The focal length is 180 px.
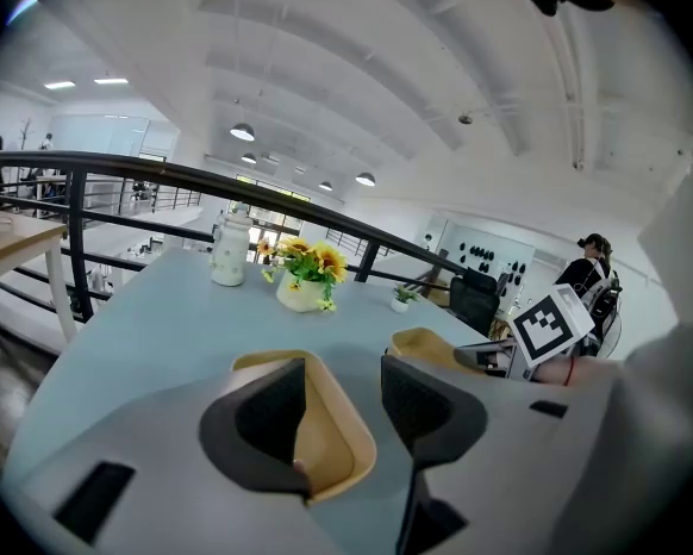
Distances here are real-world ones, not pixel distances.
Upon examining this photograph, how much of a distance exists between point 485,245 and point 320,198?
5528 millimetres

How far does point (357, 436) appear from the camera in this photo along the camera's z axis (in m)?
0.15

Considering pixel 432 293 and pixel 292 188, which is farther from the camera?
pixel 292 188

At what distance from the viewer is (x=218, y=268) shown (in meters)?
0.36

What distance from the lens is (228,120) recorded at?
3.23 metres

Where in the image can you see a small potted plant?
[401,298]

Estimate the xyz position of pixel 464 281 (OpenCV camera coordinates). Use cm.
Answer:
(108.6, 4.2, 150.2)

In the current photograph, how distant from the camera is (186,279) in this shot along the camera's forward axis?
0.33m

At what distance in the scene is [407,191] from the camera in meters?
4.53

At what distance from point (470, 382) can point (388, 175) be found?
589.0 cm

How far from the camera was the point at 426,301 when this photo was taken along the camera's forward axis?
96.0 centimetres

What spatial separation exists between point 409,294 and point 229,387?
62.8cm

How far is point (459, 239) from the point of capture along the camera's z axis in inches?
187.66

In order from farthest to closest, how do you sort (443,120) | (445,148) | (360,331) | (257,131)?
(257,131) → (445,148) → (443,120) → (360,331)

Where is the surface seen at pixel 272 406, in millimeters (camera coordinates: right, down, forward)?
(-36, 64, 75)

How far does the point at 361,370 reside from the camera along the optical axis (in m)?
0.30

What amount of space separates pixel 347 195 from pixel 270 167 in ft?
9.24

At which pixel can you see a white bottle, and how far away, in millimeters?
(231, 255), 361 millimeters

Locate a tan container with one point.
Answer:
(332,446)

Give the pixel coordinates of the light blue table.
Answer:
(141,326)

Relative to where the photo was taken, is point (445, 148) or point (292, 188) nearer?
point (445, 148)
